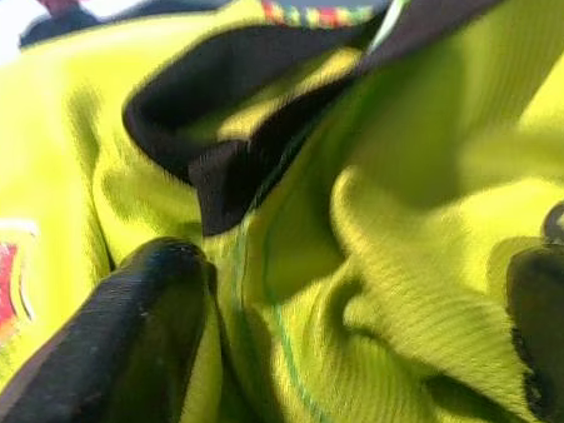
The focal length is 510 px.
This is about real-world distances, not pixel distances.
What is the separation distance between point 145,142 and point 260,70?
0.03m

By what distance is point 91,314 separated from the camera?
2.82 inches

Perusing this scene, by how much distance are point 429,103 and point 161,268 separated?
6.2 cm

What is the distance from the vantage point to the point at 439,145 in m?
0.10

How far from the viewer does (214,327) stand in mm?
94

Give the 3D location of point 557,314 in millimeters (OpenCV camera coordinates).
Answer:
(45, 17, 77)

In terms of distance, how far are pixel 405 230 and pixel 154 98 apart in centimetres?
5.7

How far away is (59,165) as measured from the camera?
4.35 inches

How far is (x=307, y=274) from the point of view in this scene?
100mm

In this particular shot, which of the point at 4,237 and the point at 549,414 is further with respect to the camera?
the point at 4,237

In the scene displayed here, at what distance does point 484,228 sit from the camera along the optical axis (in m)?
0.10

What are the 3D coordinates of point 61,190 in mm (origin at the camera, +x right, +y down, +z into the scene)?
(-46, -4, 109)

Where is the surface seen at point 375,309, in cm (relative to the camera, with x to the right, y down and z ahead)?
(1.7, 1.8, 9.2)

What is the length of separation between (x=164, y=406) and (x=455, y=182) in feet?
0.24

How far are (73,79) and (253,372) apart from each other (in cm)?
7.4

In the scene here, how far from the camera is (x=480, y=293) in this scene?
3.58 inches

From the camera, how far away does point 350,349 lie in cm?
9.1

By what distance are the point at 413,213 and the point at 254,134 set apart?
35 mm

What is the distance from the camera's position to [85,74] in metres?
0.12
